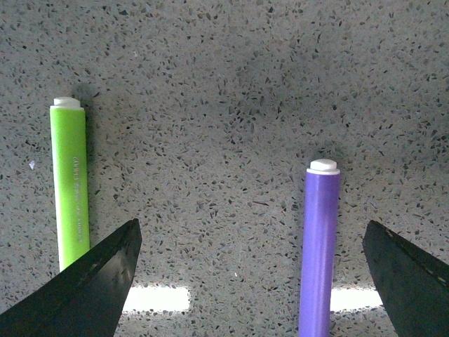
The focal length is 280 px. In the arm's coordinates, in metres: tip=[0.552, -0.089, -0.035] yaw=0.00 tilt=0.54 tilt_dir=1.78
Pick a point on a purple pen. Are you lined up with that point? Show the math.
Purple pen: at (323, 173)
Spot straight below the gripper: (251, 215)
Gap right in the picture: about 0.032 m
Gap up in the picture: about 0.022 m
Picture right, in the arm's axes = (cos(yaw), sin(yaw)) = (cos(0.00), sin(0.00)) = (1.000, 0.000)
Picture up, in the arm's axes = (-sin(yaw), cos(yaw)) = (0.000, 1.000)
Move = gap right * picture right + gap up * picture up = 0.032 * (1.000, 0.000) + 0.022 * (0.000, 1.000) = (0.032, 0.022) m
New position = tip + move = (0.552, -0.089) + (0.032, 0.022) = (0.584, -0.067) m
Length of the move = sqrt(0.032^2 + 0.022^2) = 0.039 m
Lined up (within 0.02 m)? 0.039 >= 0.02, so no
